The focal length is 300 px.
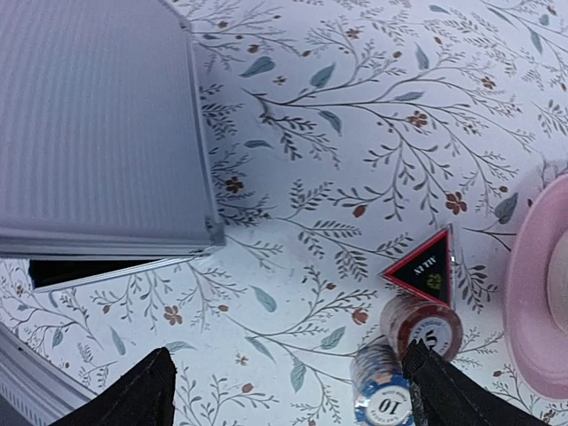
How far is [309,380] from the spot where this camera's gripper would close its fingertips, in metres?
0.14

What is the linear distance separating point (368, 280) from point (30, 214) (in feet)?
0.69

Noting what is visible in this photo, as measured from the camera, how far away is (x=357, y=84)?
24.1 centimetres

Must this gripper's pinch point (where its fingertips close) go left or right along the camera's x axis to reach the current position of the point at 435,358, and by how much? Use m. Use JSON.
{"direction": "right", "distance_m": 0.043}

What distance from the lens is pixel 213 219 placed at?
0.19 m

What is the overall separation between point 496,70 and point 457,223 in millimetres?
162

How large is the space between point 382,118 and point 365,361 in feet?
0.61

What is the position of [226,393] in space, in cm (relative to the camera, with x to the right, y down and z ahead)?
(-4.9, 15.2, 21.8)

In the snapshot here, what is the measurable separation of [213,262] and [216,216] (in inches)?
2.41

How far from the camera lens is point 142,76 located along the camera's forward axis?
155 millimetres

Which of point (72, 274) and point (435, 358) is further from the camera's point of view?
point (72, 274)

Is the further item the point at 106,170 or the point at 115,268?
the point at 115,268

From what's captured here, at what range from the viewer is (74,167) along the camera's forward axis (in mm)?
101

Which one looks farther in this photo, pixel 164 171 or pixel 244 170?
pixel 244 170

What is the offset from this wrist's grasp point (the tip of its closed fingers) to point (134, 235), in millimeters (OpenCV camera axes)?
(-69, -42, 30)

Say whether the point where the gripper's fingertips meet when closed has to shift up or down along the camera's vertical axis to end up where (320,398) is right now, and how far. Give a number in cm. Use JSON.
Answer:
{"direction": "down", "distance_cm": 9.5}

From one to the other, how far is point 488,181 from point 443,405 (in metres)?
0.20

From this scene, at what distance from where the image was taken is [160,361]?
0.08 m

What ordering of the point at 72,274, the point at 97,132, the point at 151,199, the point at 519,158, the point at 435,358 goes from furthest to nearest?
1. the point at 72,274
2. the point at 519,158
3. the point at 151,199
4. the point at 97,132
5. the point at 435,358

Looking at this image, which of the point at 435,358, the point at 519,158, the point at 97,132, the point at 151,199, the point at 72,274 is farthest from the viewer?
the point at 72,274

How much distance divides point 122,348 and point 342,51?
0.35m

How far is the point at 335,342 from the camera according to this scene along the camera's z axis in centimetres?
21.3

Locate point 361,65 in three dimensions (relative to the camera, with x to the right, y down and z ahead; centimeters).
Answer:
(6.8, -13.0, 24.4)

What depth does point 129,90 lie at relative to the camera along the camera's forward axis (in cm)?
14.2

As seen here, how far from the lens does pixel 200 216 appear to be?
0.571 ft

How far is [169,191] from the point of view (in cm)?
15.5

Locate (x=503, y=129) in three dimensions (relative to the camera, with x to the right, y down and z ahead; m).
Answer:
(0.194, -0.073, 0.214)
